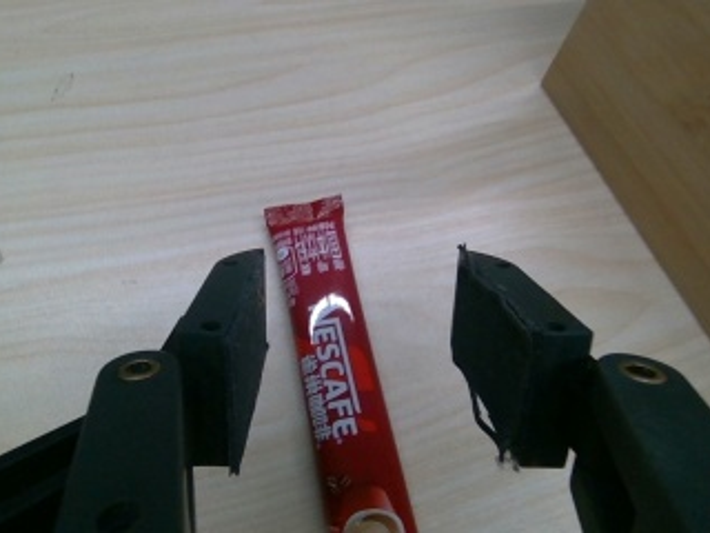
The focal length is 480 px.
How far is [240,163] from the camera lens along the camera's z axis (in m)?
0.180

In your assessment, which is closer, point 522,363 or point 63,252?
point 522,363

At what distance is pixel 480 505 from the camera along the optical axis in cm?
13.3

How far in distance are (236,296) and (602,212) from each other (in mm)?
155

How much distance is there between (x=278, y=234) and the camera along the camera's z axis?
0.520ft

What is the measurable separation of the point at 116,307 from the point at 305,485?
0.079 metres

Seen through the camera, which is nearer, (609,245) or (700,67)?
(700,67)

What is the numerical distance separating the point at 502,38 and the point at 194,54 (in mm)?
143

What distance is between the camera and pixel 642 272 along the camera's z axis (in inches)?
6.91

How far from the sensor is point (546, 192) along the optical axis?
0.189 metres

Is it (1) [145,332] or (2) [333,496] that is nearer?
(2) [333,496]

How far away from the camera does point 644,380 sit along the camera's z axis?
0.069m

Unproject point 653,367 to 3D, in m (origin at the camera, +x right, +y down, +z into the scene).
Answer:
(0.042, 0.014, 0.071)

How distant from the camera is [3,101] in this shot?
18.2 centimetres

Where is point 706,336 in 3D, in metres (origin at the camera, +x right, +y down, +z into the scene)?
(0.115, 0.023, 0.166)

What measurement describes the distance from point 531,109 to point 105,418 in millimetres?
205

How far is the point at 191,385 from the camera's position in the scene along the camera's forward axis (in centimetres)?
7.3
